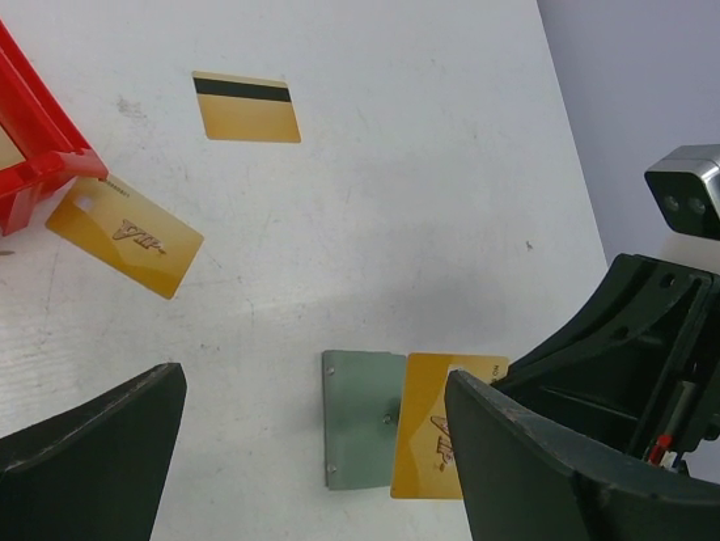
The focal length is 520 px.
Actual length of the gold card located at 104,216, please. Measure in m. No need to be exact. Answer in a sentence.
My estimate is 0.08 metres.
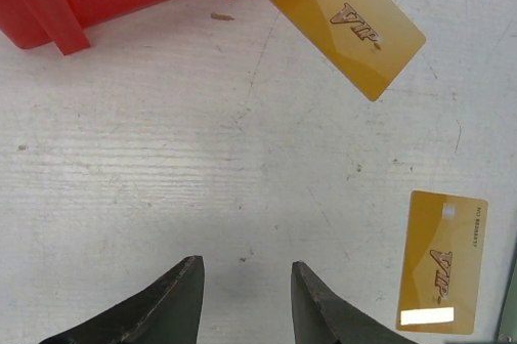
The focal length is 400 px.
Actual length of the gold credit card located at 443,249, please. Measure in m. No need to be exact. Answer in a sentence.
My estimate is 0.08 metres.
